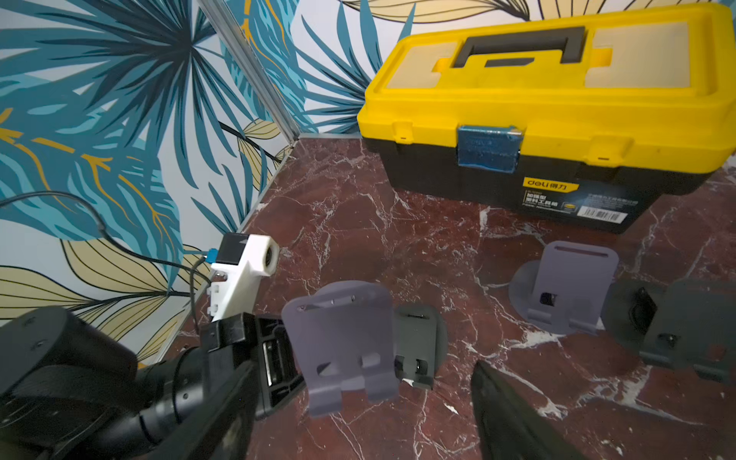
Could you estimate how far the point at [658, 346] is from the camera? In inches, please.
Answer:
Depth: 9.4in.
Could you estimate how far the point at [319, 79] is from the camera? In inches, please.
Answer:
Depth: 21.9in.
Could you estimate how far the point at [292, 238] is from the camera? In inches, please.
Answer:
Depth: 19.9in.
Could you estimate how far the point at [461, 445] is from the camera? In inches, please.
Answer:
Depth: 10.9in.
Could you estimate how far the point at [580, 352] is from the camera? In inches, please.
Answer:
Depth: 11.2in.
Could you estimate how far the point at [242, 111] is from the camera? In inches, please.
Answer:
Depth: 23.7in.
